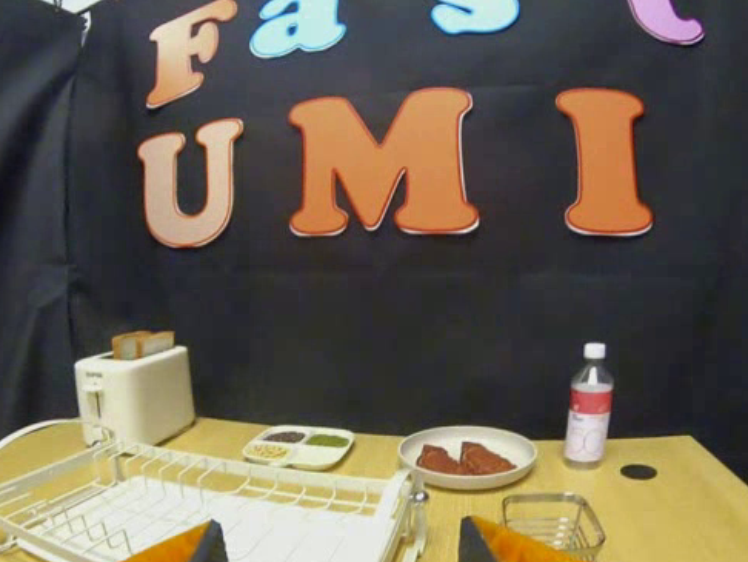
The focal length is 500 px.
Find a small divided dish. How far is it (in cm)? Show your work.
Location: (299, 447)
Edges: (247, 444), (350, 452)
Size in the image = √((350 - 247)² + (452 - 444)²) = 103 px
Real size ≈ 16.1 cm
Distance from the camera = focal length × real size / size in the image = 500 × 16.1 / 103 = 78.2 cm
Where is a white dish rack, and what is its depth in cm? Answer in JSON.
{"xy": [196, 508], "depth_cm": 52.1}
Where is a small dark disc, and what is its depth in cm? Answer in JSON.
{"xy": [637, 471], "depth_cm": 56.9}
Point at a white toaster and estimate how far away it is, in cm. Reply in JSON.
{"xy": [136, 391], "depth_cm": 71.2}
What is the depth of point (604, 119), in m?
0.705
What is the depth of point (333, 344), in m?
0.923
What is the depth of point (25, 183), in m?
1.017
